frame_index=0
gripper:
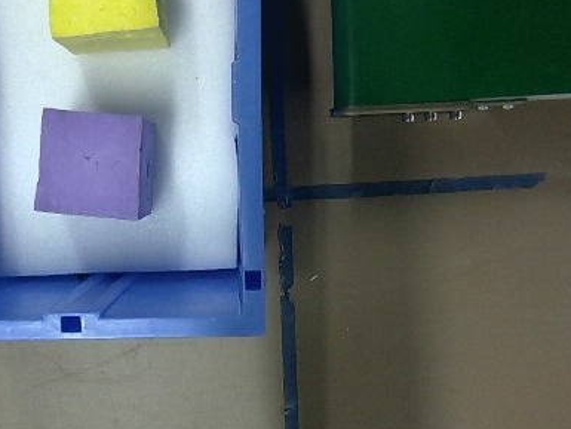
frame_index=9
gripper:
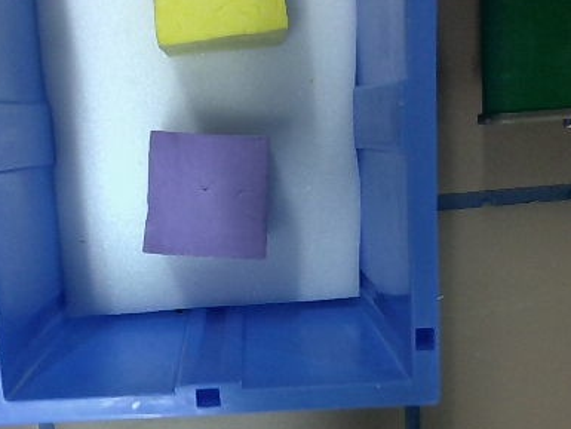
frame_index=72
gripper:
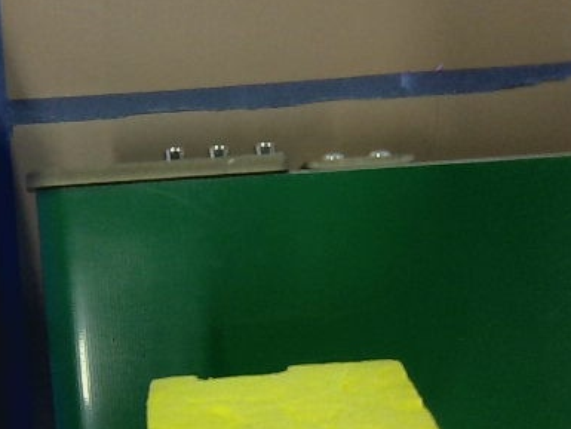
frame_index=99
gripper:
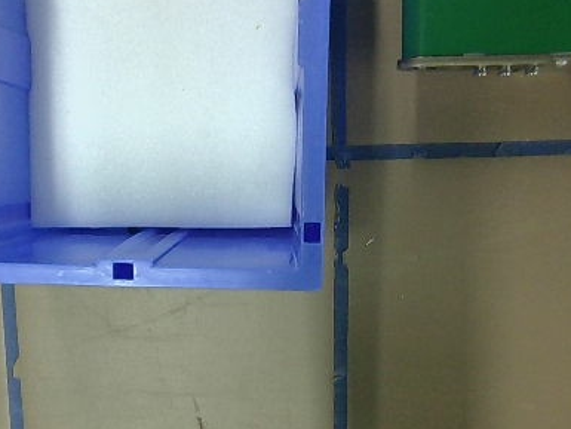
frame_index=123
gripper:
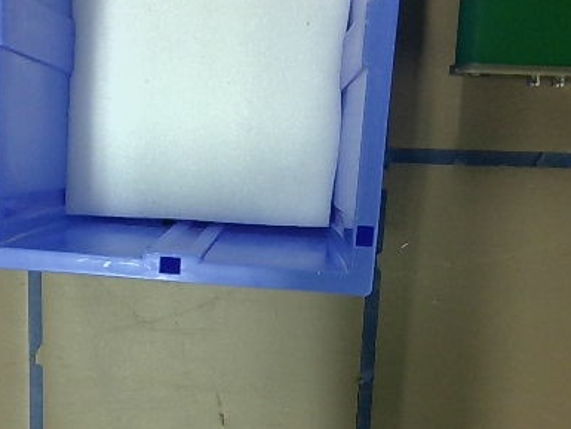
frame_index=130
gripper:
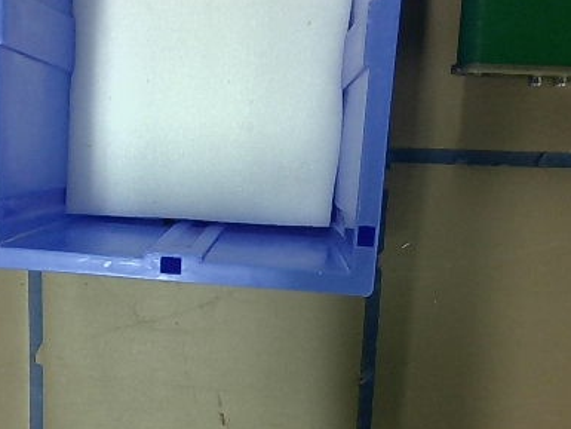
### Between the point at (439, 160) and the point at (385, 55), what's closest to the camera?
the point at (385, 55)

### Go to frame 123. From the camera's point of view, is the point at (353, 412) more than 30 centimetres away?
yes

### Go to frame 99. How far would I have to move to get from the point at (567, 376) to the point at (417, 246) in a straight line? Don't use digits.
fourteen centimetres

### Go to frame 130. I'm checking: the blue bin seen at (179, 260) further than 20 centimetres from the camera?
yes

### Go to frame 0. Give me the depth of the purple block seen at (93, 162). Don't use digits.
thirty-nine centimetres

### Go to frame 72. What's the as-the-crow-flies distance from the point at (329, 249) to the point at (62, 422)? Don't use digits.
ten centimetres

